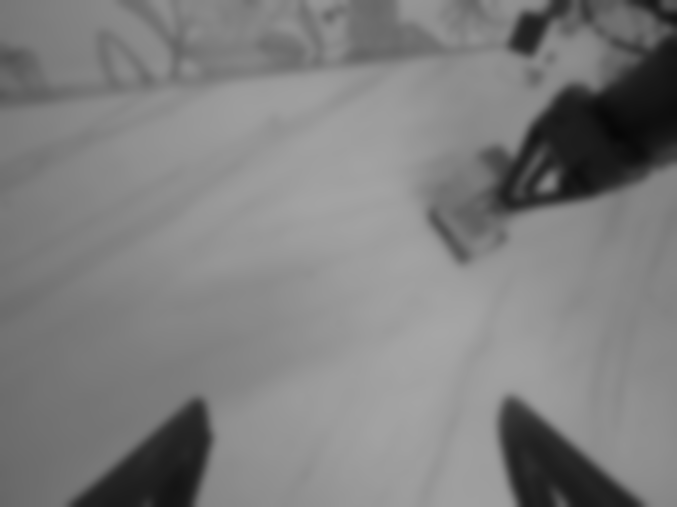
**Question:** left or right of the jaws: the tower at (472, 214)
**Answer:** right

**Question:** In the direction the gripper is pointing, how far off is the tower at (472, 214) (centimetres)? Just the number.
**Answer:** 19.8

